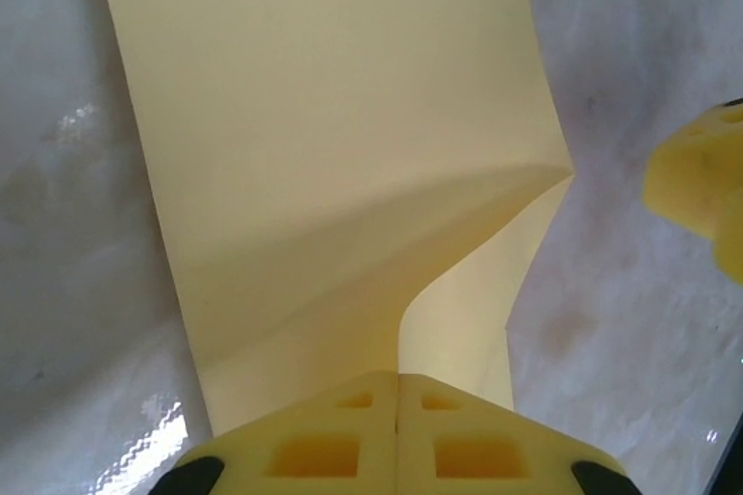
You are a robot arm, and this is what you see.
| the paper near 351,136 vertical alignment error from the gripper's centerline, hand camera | up 1.1 inches |
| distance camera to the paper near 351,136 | 5.2 inches |
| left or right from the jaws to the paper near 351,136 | left |
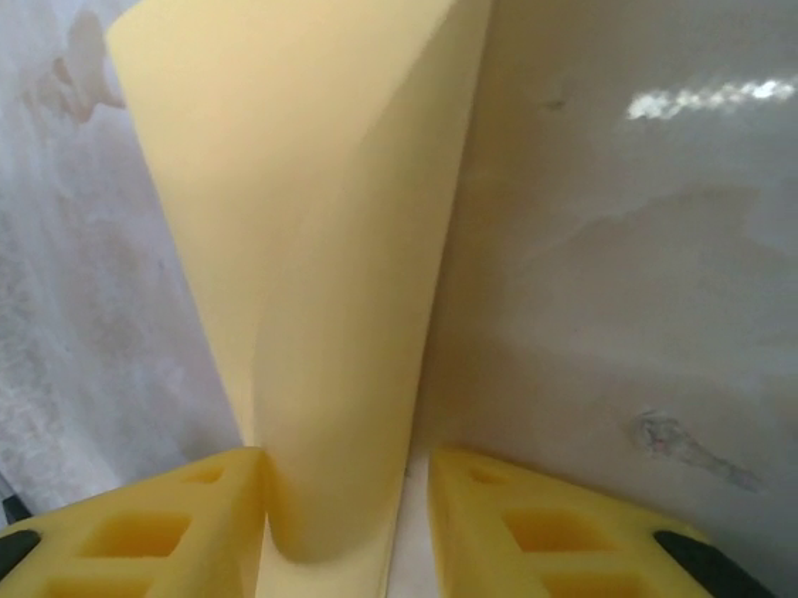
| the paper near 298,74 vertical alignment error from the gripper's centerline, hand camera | up 2.4 inches |
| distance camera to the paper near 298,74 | 3.3 inches |
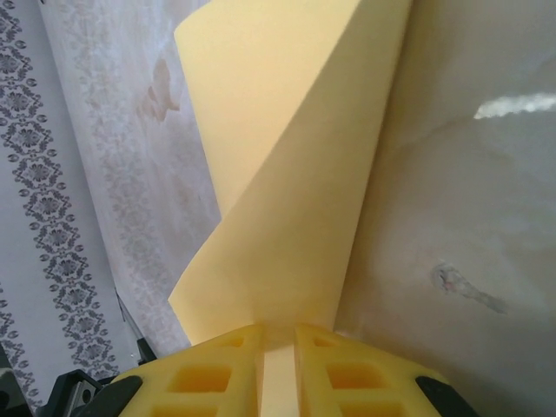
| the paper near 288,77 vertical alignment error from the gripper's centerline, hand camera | up 2.6 inches |
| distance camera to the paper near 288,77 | 3.0 inches |
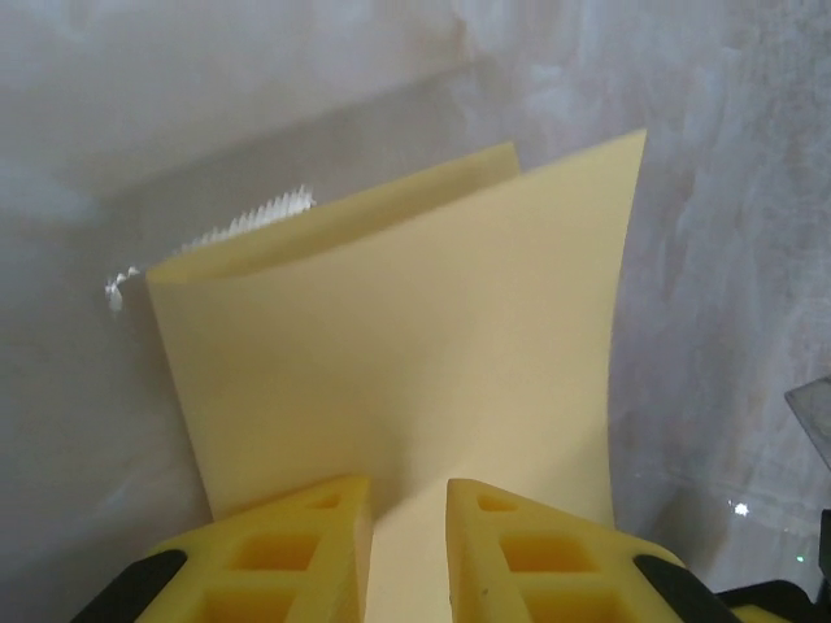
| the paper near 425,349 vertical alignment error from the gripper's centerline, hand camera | up 0.8 inches |
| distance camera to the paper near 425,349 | 4.1 inches |
